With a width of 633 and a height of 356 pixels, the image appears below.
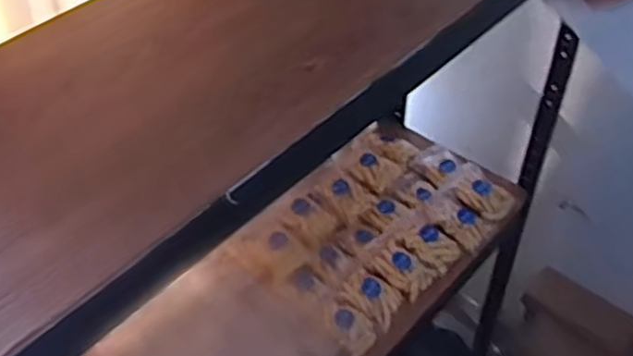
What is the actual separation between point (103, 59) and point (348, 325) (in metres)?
0.52

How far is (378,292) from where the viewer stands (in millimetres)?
1025

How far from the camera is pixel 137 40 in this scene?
63.0cm

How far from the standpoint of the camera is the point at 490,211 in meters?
1.14

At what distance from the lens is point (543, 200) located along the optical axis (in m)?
1.37

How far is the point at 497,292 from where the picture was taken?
55.05 inches

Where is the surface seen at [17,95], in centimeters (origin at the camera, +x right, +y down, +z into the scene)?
(-25.6, -7.0, 59.5)

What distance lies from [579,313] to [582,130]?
34.9 cm

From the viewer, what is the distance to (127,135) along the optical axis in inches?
23.95

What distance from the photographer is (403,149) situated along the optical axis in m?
1.22

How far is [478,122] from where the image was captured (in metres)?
1.28

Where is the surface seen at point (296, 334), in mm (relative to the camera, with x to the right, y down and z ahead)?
(-27, 204, 951)

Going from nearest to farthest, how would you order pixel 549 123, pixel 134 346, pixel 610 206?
pixel 134 346
pixel 549 123
pixel 610 206

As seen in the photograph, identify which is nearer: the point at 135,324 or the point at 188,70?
the point at 188,70

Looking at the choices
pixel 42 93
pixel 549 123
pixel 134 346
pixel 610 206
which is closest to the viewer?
pixel 42 93

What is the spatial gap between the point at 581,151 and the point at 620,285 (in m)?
0.27

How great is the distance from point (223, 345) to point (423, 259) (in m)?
0.32

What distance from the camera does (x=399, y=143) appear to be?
4.034 feet

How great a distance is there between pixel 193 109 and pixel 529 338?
3.227ft

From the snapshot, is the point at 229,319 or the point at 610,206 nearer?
the point at 229,319

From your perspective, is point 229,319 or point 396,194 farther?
point 396,194

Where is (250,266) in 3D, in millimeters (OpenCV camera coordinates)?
(-97, 130, 1061)

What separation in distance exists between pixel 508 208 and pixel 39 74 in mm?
767
